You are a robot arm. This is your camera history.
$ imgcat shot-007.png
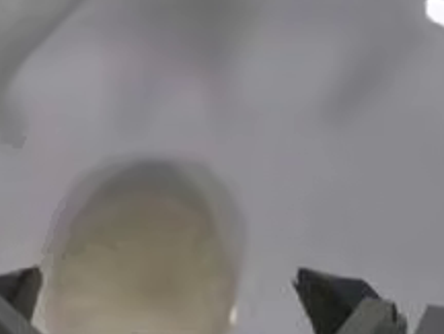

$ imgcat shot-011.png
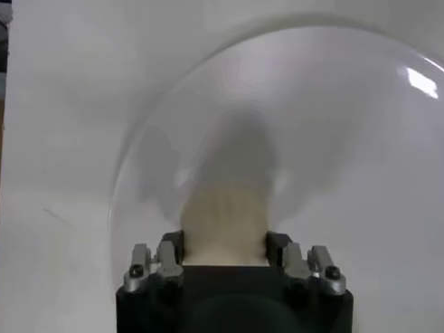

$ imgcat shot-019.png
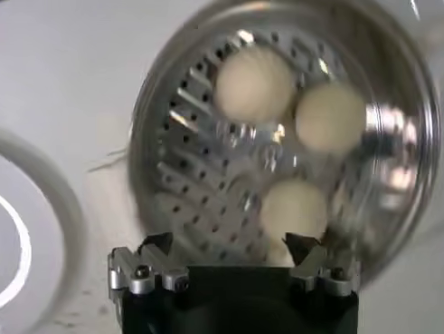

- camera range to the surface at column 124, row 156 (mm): 433
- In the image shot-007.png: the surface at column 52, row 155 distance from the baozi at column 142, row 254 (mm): 57
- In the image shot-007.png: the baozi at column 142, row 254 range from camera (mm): 290
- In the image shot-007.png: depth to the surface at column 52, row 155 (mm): 278
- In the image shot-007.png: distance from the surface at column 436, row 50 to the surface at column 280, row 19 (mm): 71
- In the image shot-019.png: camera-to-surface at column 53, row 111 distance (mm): 399
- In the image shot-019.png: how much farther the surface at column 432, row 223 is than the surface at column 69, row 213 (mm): 109
